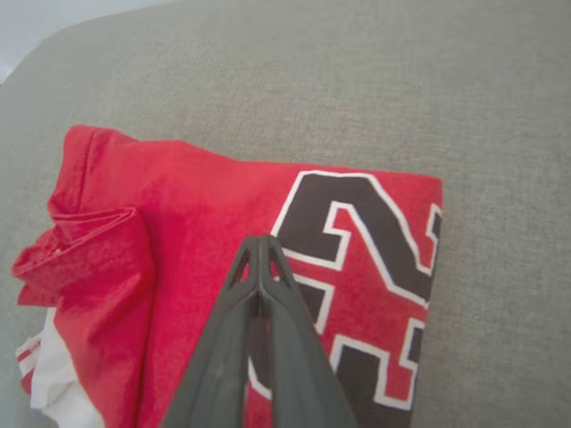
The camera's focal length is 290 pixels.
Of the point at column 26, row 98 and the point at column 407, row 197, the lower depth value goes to the point at column 407, row 197.
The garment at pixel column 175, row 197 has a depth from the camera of 5.5 in.
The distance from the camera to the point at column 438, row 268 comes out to 5.2 in.
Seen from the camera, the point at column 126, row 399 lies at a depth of 4.6 in.
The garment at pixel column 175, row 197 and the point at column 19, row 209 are 8.6 in apart.
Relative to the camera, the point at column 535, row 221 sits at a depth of 5.1 in.
